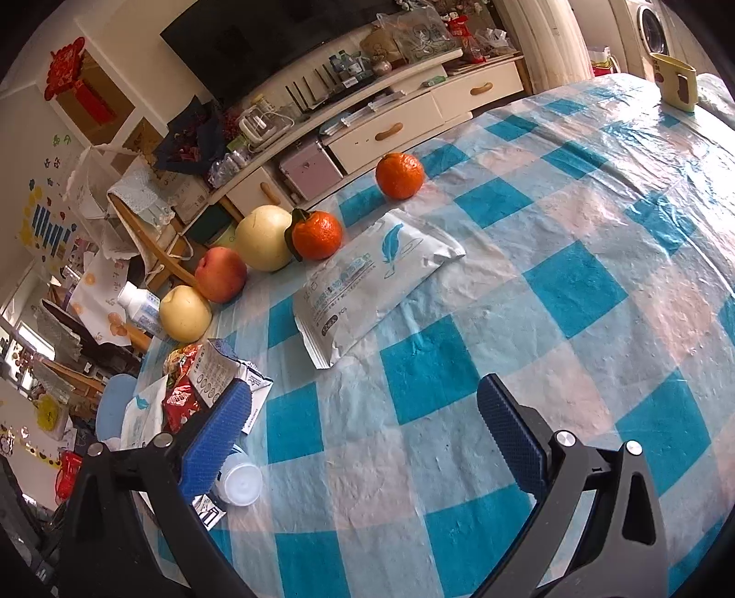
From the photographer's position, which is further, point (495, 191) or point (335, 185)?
point (335, 185)

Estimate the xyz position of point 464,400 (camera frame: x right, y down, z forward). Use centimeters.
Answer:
(5.7, 5.6, 14.4)

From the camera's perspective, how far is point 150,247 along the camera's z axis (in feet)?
3.535

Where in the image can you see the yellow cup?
[678, 83]

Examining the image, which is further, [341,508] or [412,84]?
[412,84]

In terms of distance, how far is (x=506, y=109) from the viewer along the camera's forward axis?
30.1 cm

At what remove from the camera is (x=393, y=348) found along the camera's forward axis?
19.1cm

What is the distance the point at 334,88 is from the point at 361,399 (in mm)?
1524

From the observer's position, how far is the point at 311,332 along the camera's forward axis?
0.228 m

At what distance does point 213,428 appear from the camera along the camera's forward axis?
77mm

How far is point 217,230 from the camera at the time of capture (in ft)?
4.623

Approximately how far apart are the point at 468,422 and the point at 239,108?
64.85 inches

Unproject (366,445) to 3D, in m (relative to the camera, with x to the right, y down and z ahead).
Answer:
(0.002, 0.090, 0.158)

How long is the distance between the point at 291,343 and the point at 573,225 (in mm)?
258

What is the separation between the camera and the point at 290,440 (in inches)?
7.39

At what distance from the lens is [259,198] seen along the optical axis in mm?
1263

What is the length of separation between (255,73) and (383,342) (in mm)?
1542

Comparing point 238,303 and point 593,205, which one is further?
point 238,303
